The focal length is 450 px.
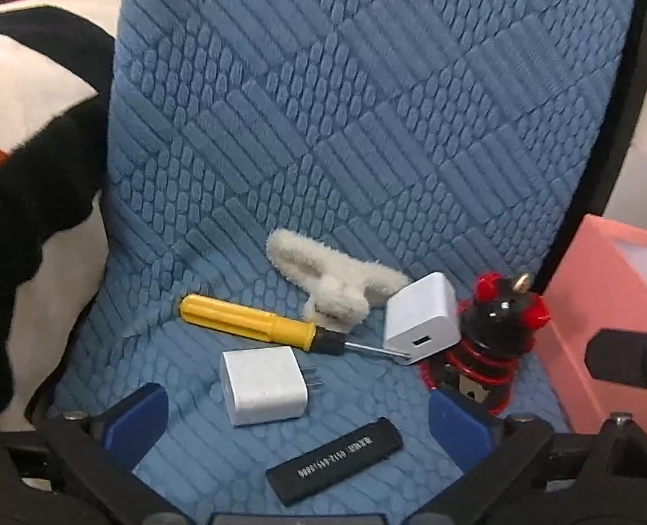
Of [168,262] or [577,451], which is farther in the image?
[168,262]

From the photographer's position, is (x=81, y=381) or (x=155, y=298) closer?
(x=81, y=381)

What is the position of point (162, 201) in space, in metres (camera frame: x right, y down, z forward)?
(-0.115, -0.045, 0.313)

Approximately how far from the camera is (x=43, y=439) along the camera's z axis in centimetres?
7.7

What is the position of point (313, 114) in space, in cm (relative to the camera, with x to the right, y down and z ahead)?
(-0.6, -10.2, 30.3)

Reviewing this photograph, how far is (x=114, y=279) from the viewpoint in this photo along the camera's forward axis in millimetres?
318

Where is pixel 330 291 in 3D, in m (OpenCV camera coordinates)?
(0.005, 0.020, 0.317)

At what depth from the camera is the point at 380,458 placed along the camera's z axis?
0.26 meters

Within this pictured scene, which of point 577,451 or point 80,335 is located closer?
point 577,451

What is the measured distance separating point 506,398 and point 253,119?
0.27m

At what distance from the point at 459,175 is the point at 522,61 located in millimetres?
101

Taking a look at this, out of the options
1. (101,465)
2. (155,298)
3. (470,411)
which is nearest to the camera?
(101,465)

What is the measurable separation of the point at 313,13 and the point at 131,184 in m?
0.17

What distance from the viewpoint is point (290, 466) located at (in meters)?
0.24

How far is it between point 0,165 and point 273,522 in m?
0.22

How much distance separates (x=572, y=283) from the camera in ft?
1.11

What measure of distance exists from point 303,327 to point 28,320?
0.598 ft

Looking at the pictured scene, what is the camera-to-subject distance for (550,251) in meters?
0.37

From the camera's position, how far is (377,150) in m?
0.32

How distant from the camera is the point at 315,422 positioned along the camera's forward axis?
0.898 ft

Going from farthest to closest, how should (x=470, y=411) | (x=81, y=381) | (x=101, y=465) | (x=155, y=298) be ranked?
(x=155, y=298)
(x=81, y=381)
(x=470, y=411)
(x=101, y=465)

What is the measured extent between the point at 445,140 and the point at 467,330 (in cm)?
13.7

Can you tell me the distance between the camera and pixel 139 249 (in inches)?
12.72
